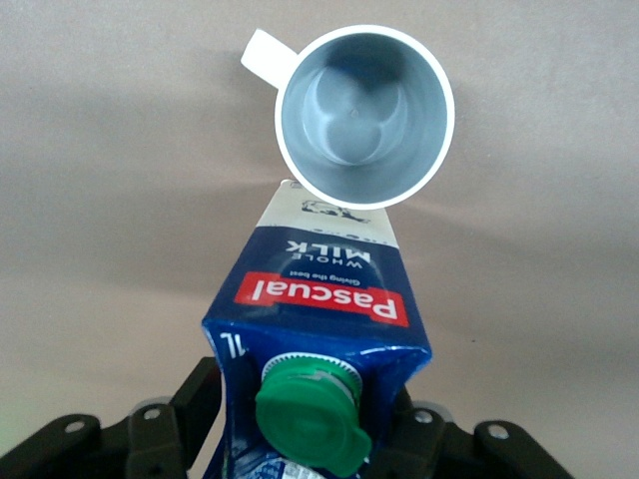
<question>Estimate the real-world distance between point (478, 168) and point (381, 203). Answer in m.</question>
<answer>0.128 meters</answer>
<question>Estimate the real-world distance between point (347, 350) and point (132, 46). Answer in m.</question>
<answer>0.255 meters</answer>
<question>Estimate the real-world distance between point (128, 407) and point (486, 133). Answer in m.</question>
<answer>0.398 meters</answer>
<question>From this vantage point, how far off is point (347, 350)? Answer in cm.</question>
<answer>11.2 centimeters</answer>
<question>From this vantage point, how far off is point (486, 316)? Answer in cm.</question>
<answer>32.1 centimeters</answer>
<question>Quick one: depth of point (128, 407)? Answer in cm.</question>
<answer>37.3 centimeters</answer>
